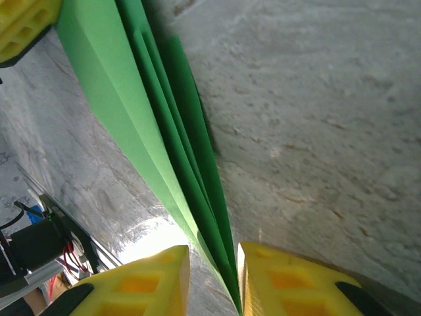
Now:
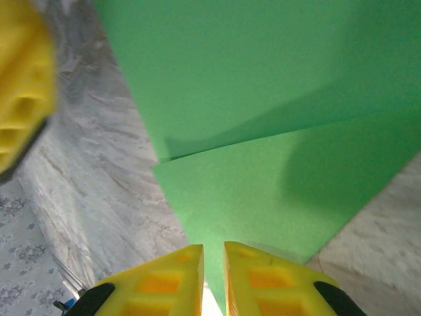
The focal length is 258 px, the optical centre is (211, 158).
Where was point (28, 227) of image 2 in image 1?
out of view
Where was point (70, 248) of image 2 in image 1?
[29, 153]
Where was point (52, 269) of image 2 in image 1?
[17, 177]
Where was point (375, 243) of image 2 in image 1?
[246, 97]
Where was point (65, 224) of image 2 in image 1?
[22, 125]
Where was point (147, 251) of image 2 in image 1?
[87, 141]
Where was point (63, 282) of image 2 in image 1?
[28, 190]
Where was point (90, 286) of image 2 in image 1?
[49, 190]
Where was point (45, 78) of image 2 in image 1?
out of view
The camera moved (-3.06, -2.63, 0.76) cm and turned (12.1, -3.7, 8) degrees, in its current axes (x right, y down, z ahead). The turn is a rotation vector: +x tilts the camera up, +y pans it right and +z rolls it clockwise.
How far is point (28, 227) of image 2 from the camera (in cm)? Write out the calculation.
Match in image 1: out of view, so can't triangulate
Depth ≈ 56.9 cm
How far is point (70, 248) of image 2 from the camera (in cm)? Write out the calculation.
Match in image 1: (29, 153)
Lens distortion: small
Corrected for the turn = (29, 153) rotated by (-12.1, 3.7, -8) degrees = (53, 231)
Parallax in x = 53 − 70 = -17 px
Pixels from centre = 53 − 211 = -158 px
Depth = (focal length × move right − pixels from centre × move ahead) / parallax = (258 × (-3.06) − (-158) × 0.76) / (-17) = (-789.48 − (-120.08)) / (-17) = -669.4 / (-17) = 39.4 cm
